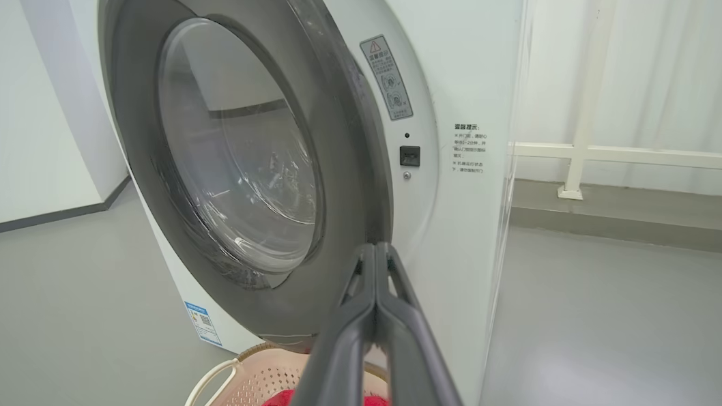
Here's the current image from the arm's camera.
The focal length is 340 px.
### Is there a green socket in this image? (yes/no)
no

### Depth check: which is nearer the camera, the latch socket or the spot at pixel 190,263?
the latch socket

